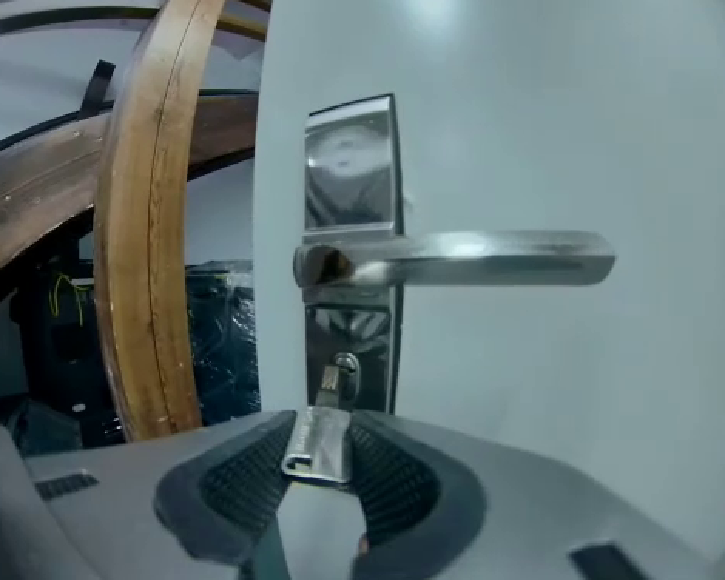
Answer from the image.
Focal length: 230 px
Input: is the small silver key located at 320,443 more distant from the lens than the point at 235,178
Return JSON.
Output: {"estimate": false}
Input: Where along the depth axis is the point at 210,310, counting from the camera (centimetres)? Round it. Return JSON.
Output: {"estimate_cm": 76}
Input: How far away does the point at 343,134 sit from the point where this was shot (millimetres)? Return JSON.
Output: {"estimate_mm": 147}
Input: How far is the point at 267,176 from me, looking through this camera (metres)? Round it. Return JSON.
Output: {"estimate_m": 0.17}
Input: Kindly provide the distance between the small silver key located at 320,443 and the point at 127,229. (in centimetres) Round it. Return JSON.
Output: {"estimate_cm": 43}
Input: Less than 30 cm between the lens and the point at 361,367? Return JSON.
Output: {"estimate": true}
